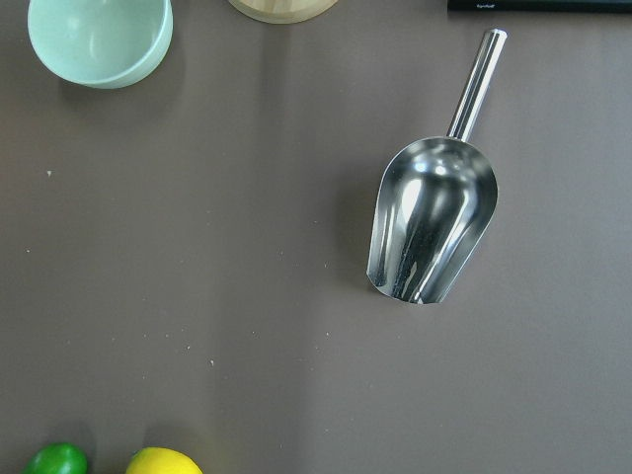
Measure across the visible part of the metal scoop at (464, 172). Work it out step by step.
Physical size ≈ 8.3 cm
Opposite edges: (408, 144), (497, 189)
Size in pixels = √((497 − 408)² + (189 − 144)²) = 100 px
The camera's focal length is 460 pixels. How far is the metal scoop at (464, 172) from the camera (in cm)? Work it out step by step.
Distance from the camera = focal length × physical size ÷ size in pixels = 460 × 8.3 ÷ 100 = 38.2 cm
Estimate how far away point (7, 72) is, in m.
0.481
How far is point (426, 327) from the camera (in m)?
0.421
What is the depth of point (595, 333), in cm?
40.6
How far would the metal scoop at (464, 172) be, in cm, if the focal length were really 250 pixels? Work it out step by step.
Distance from the camera = focal length × physical size ÷ size in pixels = 250 × 8.3 ÷ 100 = 20.8 cm
